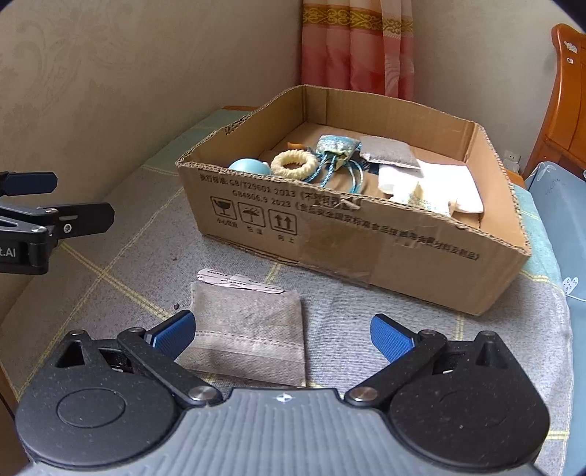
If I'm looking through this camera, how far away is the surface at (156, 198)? about 28.5 cm
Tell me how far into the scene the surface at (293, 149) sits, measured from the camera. about 29.2 cm
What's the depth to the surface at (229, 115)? about 42.6 cm
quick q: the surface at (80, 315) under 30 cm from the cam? yes
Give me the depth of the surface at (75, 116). about 22.5 cm
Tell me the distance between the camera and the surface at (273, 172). about 25.5 cm
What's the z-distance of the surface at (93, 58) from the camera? about 20.5 cm
